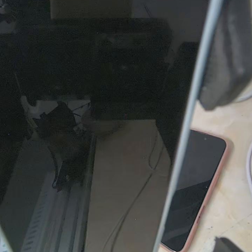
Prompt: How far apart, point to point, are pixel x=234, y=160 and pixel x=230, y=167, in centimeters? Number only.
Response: 1.0

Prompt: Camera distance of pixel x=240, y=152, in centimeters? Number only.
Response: 31.8

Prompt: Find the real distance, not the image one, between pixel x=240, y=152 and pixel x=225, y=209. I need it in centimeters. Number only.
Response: 6.9

